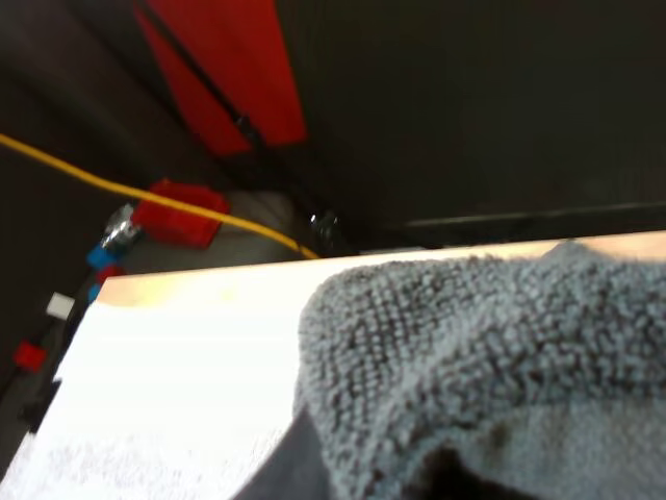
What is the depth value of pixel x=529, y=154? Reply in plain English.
Roughly 1.20 meters from the viewpoint.
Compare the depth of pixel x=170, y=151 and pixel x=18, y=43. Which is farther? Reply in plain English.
pixel x=170, y=151
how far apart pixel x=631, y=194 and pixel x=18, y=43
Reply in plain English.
Straight line: 1.13 meters.
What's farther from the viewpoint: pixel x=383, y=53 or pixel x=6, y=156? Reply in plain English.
That's pixel x=6, y=156.
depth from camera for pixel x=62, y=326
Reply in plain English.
Pixel x=62, y=326 sits about 1.35 meters away.
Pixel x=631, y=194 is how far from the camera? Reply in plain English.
Estimated at 1.24 meters.
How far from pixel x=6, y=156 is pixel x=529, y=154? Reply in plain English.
Close to 0.99 meters.
